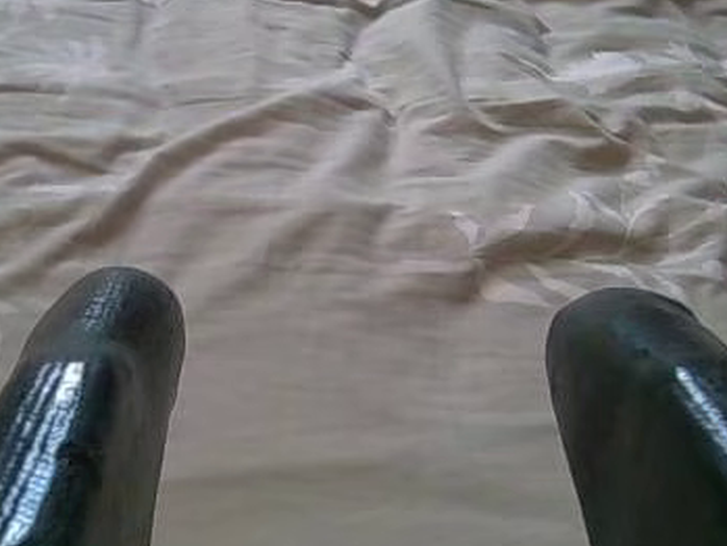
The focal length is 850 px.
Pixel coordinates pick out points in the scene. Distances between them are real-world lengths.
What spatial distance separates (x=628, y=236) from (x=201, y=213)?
0.780 ft

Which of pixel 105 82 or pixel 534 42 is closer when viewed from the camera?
pixel 105 82

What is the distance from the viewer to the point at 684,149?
56.4 centimetres

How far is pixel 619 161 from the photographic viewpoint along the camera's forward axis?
1.755 ft

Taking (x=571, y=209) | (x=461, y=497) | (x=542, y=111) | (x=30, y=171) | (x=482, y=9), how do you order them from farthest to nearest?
(x=482, y=9) → (x=542, y=111) → (x=571, y=209) → (x=30, y=171) → (x=461, y=497)

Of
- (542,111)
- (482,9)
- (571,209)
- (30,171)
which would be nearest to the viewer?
(30,171)

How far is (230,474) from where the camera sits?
1.068ft

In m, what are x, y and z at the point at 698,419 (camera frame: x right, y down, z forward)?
(0.028, 0.012, 0.072)

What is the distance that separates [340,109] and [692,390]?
46.1cm

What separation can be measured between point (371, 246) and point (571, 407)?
0.334 meters

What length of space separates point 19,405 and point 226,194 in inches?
14.96

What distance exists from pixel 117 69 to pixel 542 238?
27.2 cm

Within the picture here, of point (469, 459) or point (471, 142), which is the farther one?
point (471, 142)

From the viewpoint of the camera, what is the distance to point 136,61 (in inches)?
20.31

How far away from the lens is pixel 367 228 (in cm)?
44.3

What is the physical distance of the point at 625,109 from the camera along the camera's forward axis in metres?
0.584

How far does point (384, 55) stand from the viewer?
22.77 inches

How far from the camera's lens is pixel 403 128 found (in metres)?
0.518

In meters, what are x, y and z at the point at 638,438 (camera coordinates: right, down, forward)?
(0.026, 0.016, 0.082)

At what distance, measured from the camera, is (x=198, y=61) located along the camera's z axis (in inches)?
20.82

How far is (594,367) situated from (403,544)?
0.245m

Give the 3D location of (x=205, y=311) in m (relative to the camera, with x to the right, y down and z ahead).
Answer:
(-0.074, 0.018, 0.381)

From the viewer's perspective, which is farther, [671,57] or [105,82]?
[671,57]
